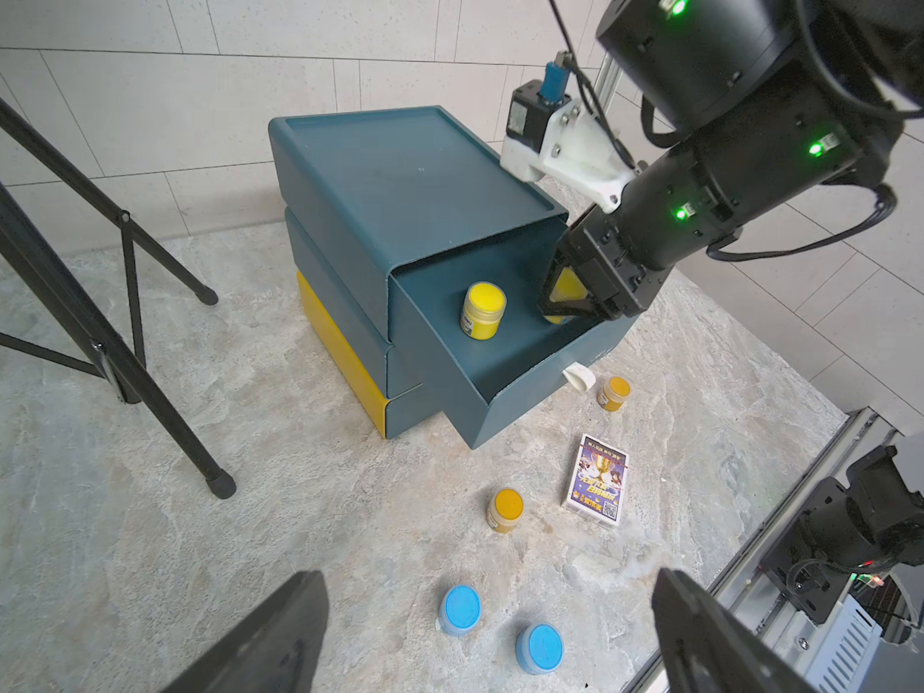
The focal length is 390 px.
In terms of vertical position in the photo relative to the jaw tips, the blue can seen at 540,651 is further down.
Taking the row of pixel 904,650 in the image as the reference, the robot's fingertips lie above it.
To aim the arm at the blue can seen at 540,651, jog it 1.6in right and 9.9in down.
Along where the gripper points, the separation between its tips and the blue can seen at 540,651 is 4.8in.
